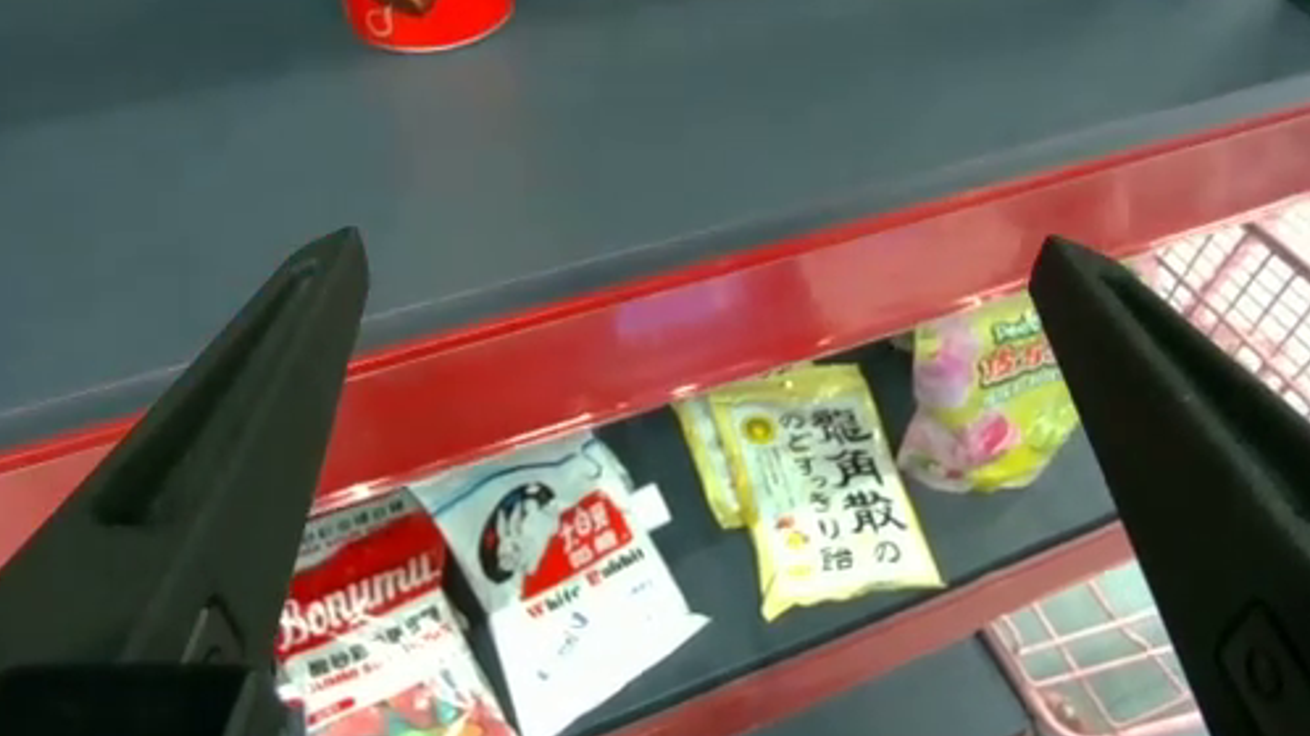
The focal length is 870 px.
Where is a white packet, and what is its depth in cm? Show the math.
Pixel: (569, 574)
Opposite edges: (486, 610), (650, 539)
Size in pixels = √((650 − 486)² + (610 − 539)²) = 179 px
Physical size ≈ 11.8 cm
Depth = focal length × physical size ÷ size in pixels = 870 × 11.8 ÷ 179 = 57.4 cm
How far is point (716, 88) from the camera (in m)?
0.311
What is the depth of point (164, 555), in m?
0.076
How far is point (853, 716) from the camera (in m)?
0.912
